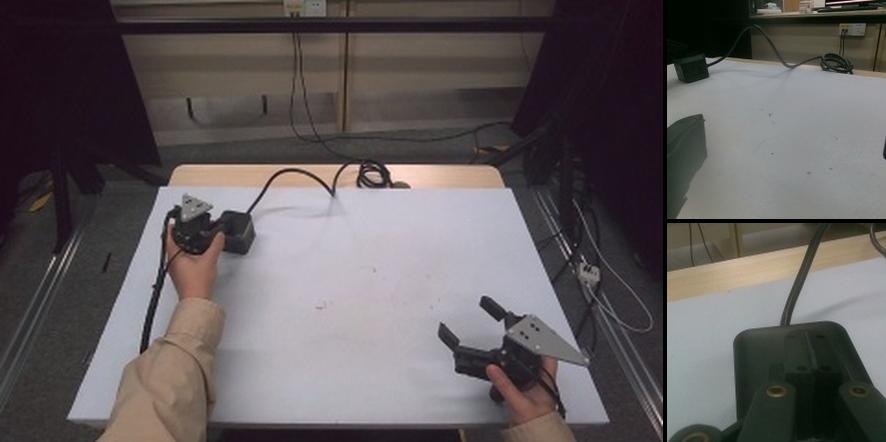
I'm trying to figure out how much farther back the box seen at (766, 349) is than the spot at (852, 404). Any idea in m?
0.03 m
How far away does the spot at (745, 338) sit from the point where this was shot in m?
0.13 m
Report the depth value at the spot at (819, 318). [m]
0.23 m
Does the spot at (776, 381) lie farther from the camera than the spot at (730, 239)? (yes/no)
No
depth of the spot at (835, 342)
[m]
0.11 m
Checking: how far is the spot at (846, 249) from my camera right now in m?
0.36 m
